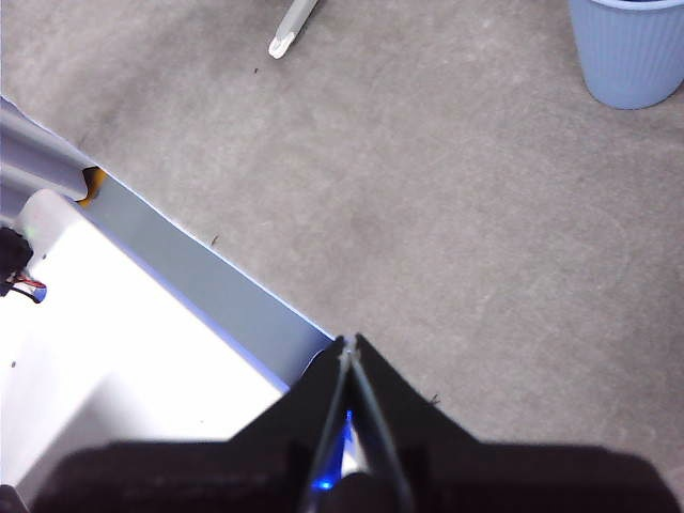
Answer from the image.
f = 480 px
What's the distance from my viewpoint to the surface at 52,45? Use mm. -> 577 mm
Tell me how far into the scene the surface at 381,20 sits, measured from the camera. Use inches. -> 15.4 in
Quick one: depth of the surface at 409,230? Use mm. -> 335 mm
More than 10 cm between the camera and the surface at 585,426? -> yes
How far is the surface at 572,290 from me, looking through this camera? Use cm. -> 28.5 cm
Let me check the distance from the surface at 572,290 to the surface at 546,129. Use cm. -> 10.7 cm
